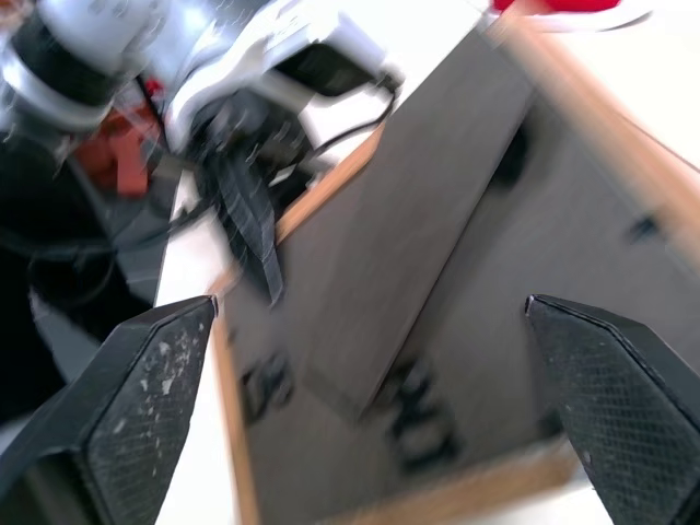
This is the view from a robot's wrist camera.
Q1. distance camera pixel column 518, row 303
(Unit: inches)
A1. 4.2 in

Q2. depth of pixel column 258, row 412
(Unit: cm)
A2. 17.3 cm

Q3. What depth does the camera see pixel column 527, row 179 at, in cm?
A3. 11.1 cm

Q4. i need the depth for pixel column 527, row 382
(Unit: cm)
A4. 10.2 cm

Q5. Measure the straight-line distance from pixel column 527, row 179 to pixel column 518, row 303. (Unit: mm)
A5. 32 mm

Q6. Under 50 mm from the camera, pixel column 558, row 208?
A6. no

